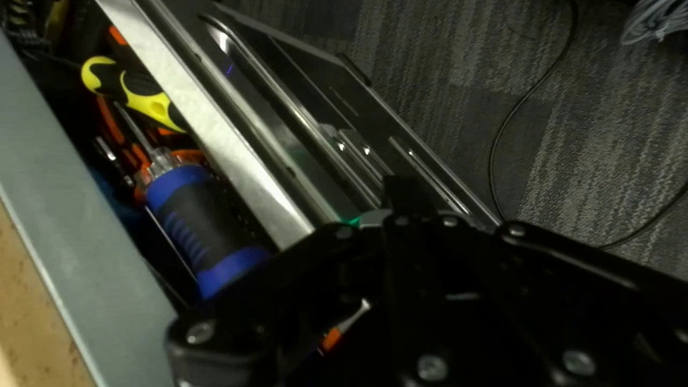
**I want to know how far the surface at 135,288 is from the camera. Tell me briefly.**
It's 0.155 m away.

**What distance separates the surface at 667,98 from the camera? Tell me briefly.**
It's 0.817 m away.

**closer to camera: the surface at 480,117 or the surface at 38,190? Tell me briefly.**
The surface at 38,190.

